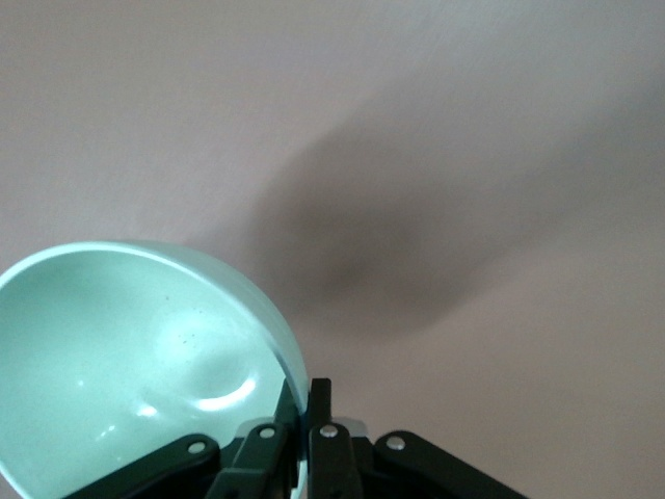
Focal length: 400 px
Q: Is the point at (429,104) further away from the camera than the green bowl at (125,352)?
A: Yes.
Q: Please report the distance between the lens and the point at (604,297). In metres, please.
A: 0.249 metres.
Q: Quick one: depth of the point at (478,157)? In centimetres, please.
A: 23.3 centimetres.
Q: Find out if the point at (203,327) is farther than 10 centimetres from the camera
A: Yes.
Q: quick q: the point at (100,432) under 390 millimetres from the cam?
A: Yes.
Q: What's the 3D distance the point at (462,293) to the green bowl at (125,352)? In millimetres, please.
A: 196 millimetres.
